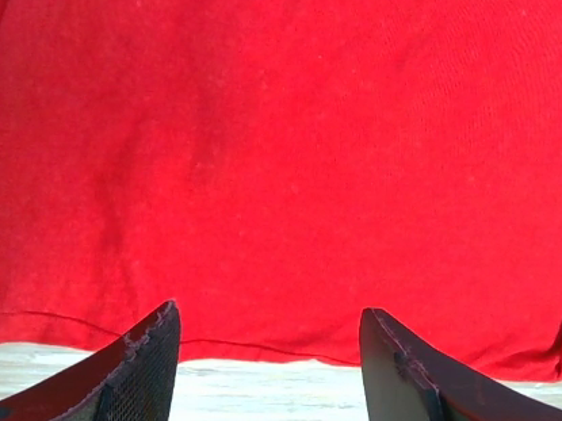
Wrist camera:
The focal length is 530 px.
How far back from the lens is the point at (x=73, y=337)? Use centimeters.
It's roughly 24.4 centimeters from the lens.

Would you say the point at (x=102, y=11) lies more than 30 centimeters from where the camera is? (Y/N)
N

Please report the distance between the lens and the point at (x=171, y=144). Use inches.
Roughly 9.2 inches from the viewpoint.

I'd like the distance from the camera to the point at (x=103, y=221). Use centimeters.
The point at (x=103, y=221) sits about 23.5 centimeters away.

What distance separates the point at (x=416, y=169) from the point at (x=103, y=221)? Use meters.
My estimate is 0.154 meters.

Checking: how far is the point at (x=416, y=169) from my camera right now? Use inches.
The depth is 10.8 inches.

